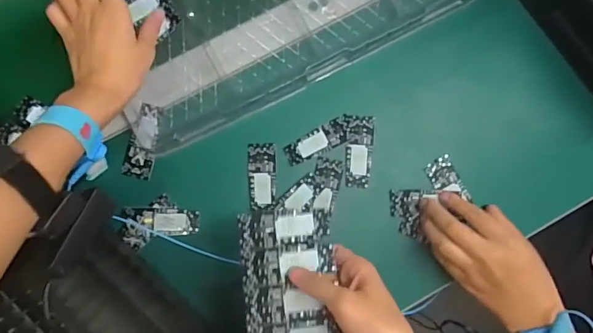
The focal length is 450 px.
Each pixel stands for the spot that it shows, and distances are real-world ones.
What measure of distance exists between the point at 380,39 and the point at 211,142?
20.4 cm

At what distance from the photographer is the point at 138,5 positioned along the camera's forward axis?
17.60 inches

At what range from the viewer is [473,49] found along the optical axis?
1.594 ft

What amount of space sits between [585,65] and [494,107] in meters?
0.10

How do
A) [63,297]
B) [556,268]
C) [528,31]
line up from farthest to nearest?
[556,268] → [528,31] → [63,297]

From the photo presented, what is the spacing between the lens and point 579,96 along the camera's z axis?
49.2cm

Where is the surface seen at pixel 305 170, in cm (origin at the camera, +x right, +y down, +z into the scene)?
(0.9, 0.4, 46.0)

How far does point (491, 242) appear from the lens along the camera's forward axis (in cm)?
41.5

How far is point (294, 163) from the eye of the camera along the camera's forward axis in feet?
1.51

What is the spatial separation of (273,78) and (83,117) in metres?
0.19

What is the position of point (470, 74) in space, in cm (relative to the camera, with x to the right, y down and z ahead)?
(19.0, -10.1, 48.9)

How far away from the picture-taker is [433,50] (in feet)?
1.57

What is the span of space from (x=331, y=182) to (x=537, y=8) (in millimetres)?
288

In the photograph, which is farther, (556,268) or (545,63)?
(556,268)

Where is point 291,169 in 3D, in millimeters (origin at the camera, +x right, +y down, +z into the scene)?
(-5, 3, 459)

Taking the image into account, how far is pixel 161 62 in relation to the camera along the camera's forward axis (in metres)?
0.45

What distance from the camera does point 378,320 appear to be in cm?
31.0

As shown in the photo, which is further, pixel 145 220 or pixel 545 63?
pixel 545 63

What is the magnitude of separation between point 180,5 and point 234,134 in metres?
0.14

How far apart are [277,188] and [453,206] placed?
179 mm

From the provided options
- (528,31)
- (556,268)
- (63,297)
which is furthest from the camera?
(556,268)

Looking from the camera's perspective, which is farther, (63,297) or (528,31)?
(528,31)

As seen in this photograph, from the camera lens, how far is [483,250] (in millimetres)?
415
